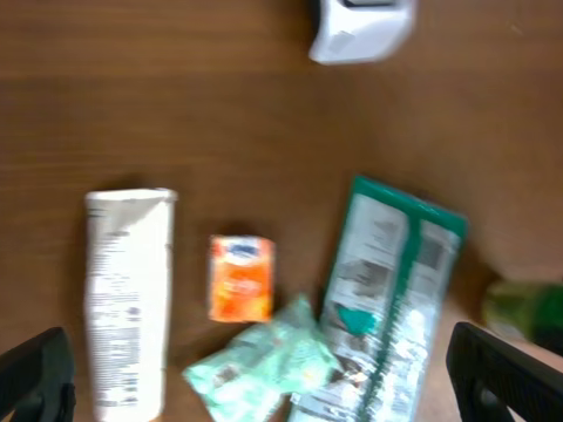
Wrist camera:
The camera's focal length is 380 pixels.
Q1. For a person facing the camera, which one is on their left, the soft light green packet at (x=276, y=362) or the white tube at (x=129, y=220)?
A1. The soft light green packet.

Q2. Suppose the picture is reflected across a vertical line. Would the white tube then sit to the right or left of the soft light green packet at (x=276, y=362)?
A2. Right.

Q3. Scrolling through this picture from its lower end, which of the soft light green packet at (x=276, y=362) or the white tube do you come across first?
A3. The soft light green packet.

